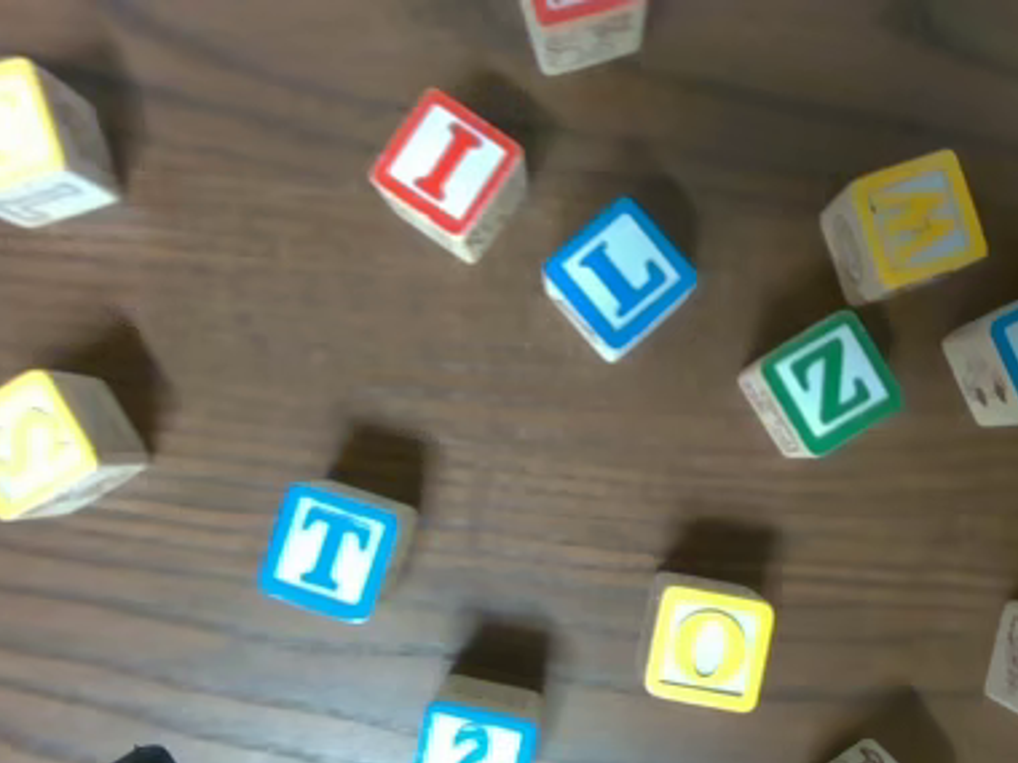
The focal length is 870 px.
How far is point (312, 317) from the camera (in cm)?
25.3
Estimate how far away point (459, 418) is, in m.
0.255
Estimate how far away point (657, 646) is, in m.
0.229
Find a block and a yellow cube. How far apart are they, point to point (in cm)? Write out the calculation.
Block: pixel (12, 124), depth: about 21.7 cm
Yellow cube: pixel (708, 617), depth: about 22.9 cm
Offset in the image plane: about 21.7 cm
Depth offset = 22.9 - 21.7 = 1.2 cm
Straight-line distance = sqrt(offset in the image plane^2 + depth offset^2) = sqrt(21.7^2 + 1.2^2) = 21.7 cm
